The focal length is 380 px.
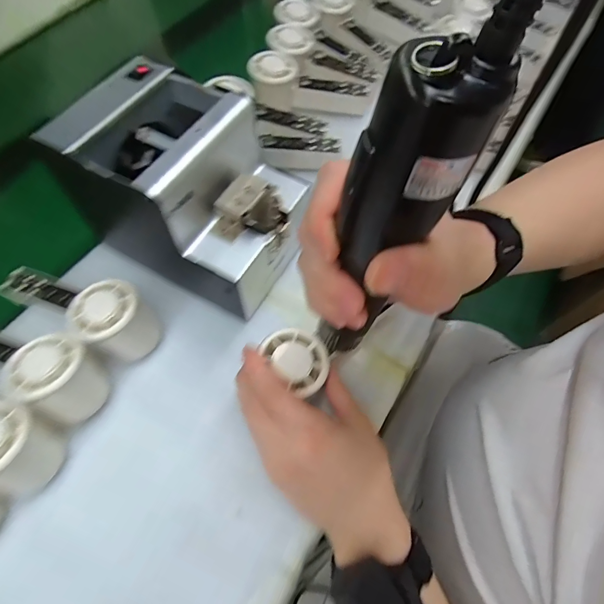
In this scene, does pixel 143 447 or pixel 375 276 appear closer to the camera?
pixel 375 276

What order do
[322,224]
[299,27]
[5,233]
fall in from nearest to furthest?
[322,224] → [299,27] → [5,233]

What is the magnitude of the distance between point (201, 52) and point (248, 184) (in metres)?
0.89

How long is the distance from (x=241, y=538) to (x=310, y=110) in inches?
19.07

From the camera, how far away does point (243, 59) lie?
3.394 feet

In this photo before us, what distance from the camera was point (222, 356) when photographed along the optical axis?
1.172ft

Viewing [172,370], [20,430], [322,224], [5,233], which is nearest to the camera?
[322,224]

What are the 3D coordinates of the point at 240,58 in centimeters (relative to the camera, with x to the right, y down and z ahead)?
(-16.5, -65.3, 102.9)

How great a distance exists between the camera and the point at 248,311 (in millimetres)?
368

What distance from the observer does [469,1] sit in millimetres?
523

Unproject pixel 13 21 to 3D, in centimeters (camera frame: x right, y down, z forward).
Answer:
(-52.7, -51.2, 70.0)

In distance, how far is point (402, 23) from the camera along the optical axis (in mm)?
554

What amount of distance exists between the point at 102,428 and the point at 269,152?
0.32 meters

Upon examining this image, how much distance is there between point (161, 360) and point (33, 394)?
0.330ft

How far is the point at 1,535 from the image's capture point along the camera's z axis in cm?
28.6

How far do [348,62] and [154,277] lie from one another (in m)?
0.38

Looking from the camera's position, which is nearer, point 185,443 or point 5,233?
point 185,443

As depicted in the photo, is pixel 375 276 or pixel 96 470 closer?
pixel 375 276

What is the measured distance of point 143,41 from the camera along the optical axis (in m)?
0.94

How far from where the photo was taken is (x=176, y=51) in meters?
0.98

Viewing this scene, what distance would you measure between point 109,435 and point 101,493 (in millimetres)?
44

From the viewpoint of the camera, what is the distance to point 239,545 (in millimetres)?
286

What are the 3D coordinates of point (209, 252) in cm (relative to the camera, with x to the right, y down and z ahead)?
(-7.6, -4.0, 31.6)
